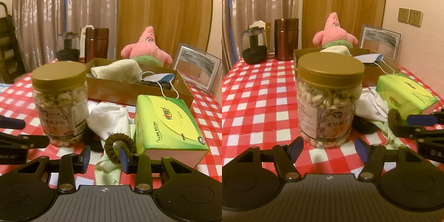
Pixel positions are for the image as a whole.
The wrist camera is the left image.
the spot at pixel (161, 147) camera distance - 0.14 m
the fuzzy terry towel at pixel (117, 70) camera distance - 0.34 m
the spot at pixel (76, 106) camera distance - 0.20 m
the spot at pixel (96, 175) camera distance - 0.19 m
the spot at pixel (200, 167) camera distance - 0.20 m
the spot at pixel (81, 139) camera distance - 0.25 m
